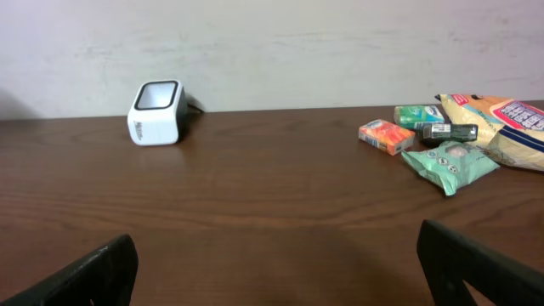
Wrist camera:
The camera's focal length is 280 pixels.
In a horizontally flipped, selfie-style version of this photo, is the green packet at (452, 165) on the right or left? Left.
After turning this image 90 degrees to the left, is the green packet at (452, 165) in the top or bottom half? Top.
